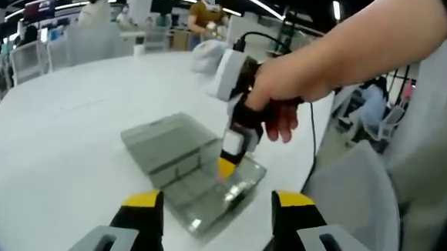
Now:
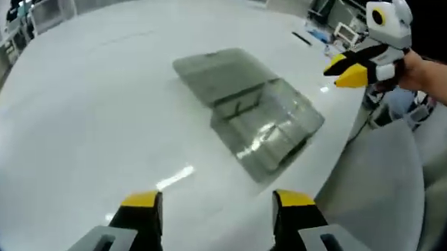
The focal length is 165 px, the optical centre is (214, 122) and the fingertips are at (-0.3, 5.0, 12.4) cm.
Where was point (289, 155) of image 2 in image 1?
[229, 211]
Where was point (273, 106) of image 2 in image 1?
[214, 166]
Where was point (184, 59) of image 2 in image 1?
[131, 130]
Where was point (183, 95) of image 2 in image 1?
[130, 163]
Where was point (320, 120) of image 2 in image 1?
[261, 171]
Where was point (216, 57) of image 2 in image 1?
[159, 125]
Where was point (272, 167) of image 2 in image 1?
[212, 224]
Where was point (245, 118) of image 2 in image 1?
[186, 181]
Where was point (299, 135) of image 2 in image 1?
[239, 190]
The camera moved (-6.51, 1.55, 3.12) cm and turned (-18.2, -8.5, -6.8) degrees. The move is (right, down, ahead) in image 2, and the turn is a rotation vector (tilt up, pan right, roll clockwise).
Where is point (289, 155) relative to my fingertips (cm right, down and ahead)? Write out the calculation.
Match in image 1: (229, 211)
Lens distortion: too large to triangulate
Estimated depth ≈ 21.8 cm
Right of the camera ≈ 10.8 cm
Down from the camera ≈ 4.9 cm
From the fingertips = (right, down, depth) − fingertips = (10.8, 4.9, 21.8) − (-0.3, 5.0, 12.4) = (11.1, -0.1, 9.4) cm
Between the fingers? no
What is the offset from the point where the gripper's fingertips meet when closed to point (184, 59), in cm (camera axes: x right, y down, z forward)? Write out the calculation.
Match in image 1: (131, 130)
Lens distortion: too large to triangulate
Estimated depth ≈ 27.4 cm
Right of the camera ≈ -5.4 cm
Down from the camera ≈ -11.2 cm
From the fingertips = (right, down, depth) − fingertips = (-5.4, -11.2, 27.4) − (-0.3, 5.0, 12.4) = (-5.1, -16.2, 15.0) cm
Between the fingers? no
